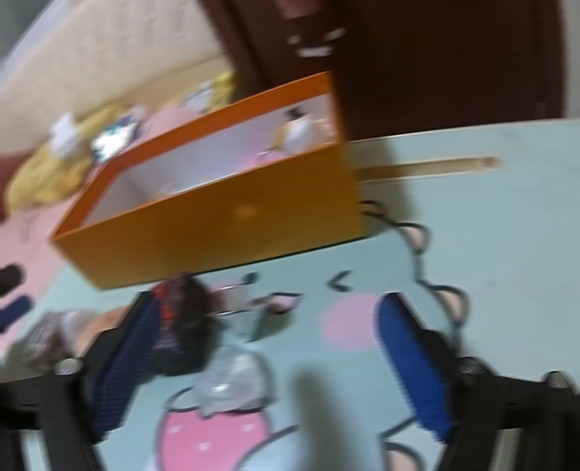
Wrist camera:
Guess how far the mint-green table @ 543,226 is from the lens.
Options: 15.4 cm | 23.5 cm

15.4 cm

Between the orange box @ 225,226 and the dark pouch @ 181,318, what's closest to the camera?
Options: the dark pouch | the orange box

the dark pouch

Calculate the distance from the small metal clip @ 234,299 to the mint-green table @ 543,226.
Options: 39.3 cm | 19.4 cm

19.4 cm

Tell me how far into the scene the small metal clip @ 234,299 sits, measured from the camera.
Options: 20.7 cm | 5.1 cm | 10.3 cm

20.7 cm

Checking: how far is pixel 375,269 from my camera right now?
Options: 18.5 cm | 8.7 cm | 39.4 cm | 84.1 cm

18.5 cm

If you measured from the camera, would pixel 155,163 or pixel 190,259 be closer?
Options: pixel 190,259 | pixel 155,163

pixel 190,259

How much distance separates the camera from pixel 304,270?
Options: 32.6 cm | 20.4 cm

20.4 cm

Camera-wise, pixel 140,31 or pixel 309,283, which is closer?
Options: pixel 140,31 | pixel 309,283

pixel 309,283

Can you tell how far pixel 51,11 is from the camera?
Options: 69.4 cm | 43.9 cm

69.4 cm

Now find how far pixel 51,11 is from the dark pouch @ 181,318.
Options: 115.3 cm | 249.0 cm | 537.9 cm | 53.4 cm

115.3 cm

